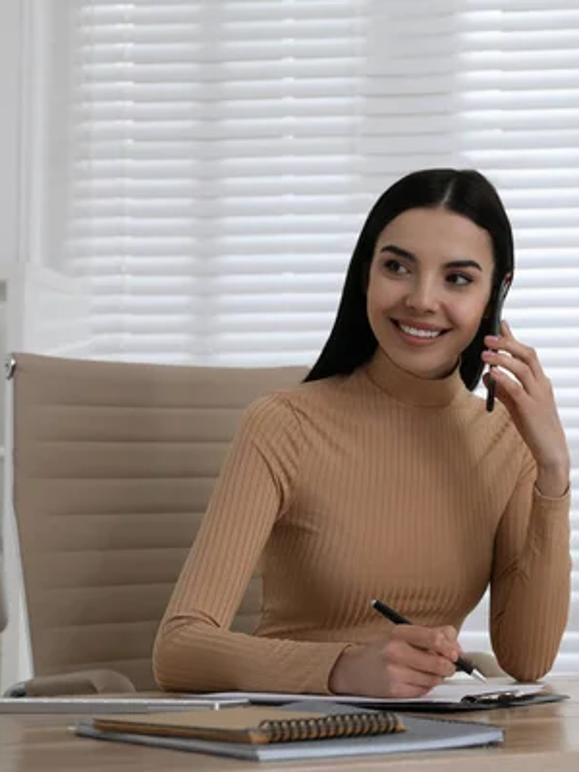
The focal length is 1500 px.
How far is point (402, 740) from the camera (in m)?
1.022
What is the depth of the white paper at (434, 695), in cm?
143.4
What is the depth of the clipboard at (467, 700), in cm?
137.5
